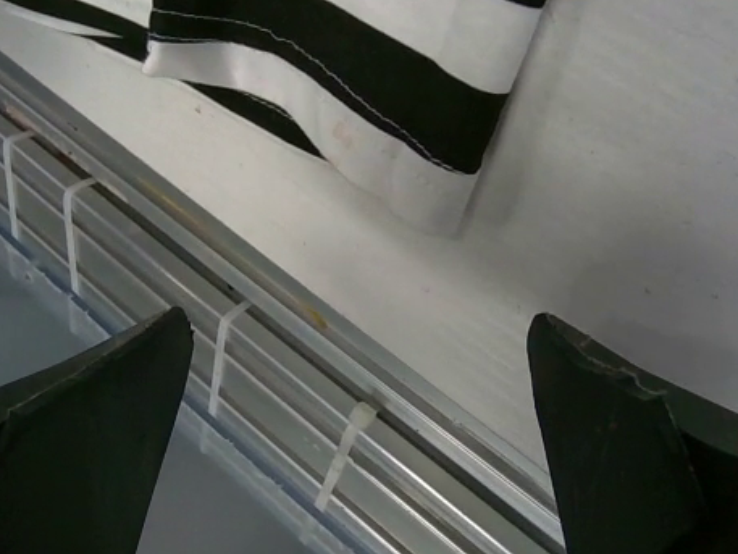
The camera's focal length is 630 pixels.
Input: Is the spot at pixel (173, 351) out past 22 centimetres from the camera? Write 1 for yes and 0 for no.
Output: 0
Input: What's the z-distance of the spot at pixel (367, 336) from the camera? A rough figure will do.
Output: 21 centimetres
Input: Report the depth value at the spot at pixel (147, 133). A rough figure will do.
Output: 23 centimetres
